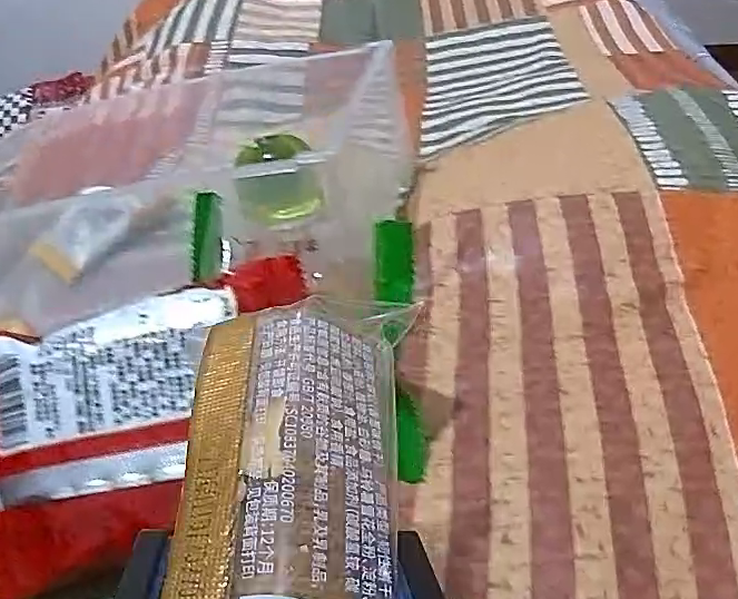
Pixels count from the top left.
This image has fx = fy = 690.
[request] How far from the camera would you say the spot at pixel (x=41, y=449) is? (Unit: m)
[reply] 0.181 m
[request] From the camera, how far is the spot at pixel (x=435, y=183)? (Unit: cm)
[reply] 35.2 cm
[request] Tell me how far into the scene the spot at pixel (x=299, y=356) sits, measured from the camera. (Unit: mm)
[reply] 123 mm
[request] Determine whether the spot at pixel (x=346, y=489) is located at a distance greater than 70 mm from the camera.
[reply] yes
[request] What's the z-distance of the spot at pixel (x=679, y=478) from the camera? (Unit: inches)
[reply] 7.4 in
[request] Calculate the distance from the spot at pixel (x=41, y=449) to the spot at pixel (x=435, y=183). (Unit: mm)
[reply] 238 mm
